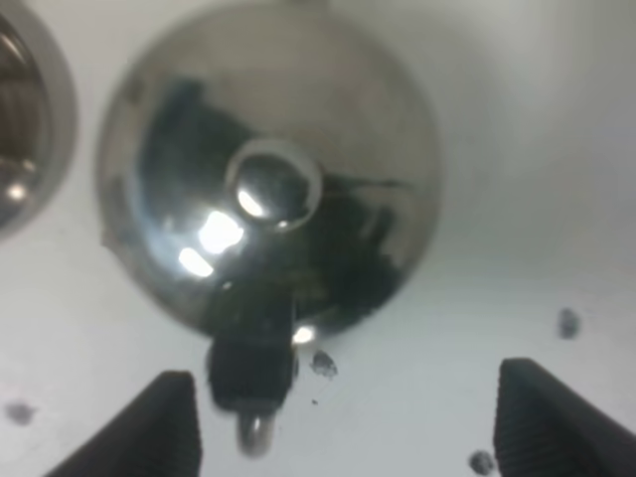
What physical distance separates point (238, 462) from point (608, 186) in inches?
7.24

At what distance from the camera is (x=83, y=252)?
0.733 ft

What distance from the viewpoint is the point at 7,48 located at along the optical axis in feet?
0.662

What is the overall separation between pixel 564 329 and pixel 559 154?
0.071 metres

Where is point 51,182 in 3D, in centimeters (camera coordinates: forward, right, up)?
(21.4, -9.5, 2.1)

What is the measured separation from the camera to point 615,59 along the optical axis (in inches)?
9.64

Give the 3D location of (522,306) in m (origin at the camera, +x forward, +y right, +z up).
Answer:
(0.247, 0.081, -0.027)

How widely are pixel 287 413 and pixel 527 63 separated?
0.167 m

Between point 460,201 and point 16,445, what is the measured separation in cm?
19.2

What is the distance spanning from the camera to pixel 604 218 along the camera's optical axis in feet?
0.816

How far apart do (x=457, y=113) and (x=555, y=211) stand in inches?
2.21

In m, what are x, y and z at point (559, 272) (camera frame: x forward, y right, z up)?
(0.248, 0.097, -0.013)

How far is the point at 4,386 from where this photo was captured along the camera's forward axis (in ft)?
0.733

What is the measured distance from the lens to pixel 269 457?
23.7 centimetres

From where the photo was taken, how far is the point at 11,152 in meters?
0.199

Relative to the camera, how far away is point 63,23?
0.215 meters

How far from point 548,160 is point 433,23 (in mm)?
71

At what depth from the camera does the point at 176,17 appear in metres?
0.220
